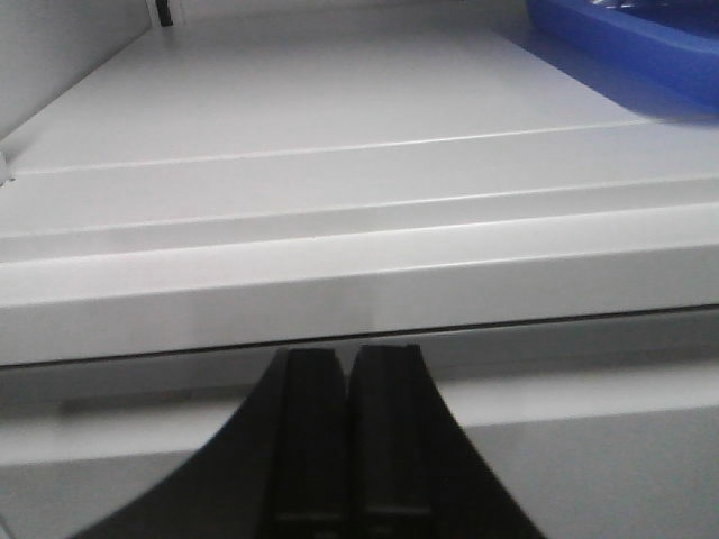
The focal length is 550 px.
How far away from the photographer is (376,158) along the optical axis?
0.723 feet

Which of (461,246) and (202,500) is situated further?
(461,246)

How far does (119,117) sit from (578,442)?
0.859 ft

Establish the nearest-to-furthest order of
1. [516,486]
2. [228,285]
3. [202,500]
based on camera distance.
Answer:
[202,500], [228,285], [516,486]

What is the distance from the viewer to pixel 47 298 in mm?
170

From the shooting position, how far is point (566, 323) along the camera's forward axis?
0.591 ft

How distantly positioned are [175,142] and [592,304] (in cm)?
18.5

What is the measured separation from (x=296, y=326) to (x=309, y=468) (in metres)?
0.10

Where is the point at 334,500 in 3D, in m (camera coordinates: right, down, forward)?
(-0.002, 0.033, 0.072)

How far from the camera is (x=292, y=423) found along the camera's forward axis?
0.283 feet

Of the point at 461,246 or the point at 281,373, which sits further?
the point at 461,246

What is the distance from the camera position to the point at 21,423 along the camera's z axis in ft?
0.67

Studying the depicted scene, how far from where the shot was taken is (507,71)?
30.7 centimetres

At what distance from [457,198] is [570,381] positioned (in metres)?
0.08

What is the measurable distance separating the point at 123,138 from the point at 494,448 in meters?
0.21

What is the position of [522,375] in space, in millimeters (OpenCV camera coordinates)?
(64, 48, 203)

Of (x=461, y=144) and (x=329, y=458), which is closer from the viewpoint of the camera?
(x=329, y=458)

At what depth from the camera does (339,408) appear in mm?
91

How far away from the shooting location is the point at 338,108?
277 mm

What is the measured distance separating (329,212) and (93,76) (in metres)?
0.26

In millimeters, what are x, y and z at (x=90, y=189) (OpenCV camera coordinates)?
(-99, -21, 216)

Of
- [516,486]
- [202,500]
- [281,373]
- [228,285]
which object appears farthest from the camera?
[516,486]

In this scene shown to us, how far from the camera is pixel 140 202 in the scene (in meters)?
0.20
